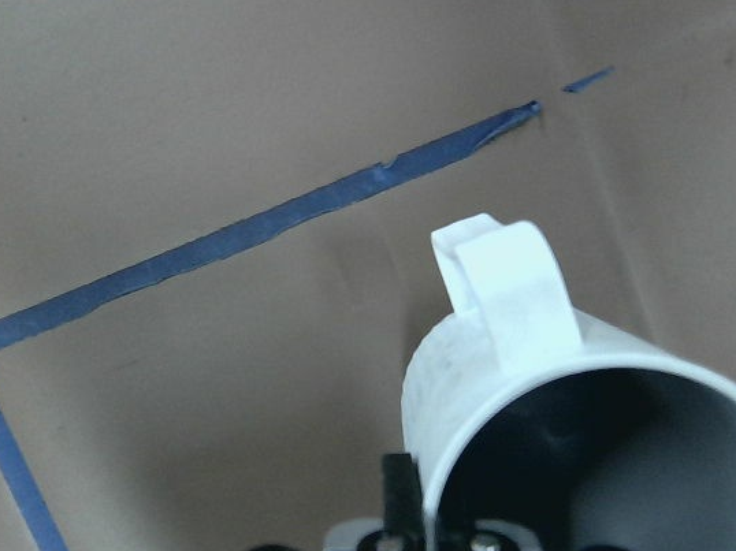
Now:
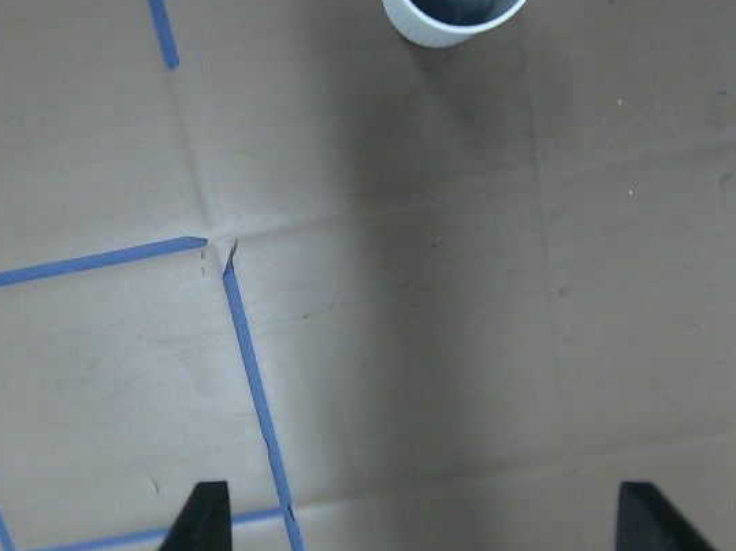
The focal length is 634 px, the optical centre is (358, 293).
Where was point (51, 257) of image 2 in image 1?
out of view
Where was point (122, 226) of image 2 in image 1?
out of view
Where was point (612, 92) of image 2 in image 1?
out of view
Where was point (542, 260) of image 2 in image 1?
out of view
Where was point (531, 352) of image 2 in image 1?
out of view
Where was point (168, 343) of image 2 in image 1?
out of view
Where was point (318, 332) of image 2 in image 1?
out of view
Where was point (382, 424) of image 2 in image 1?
out of view
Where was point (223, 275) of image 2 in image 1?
out of view
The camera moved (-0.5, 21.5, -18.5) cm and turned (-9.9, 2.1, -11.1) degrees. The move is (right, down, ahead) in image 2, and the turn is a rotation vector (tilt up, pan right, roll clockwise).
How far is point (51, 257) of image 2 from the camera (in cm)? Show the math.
Same point in image 1: out of view, so can't triangulate
Estimated depth ≈ 46.6 cm
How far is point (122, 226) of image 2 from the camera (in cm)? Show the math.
Same point in image 1: out of view, so can't triangulate
Estimated depth ≈ 46.1 cm
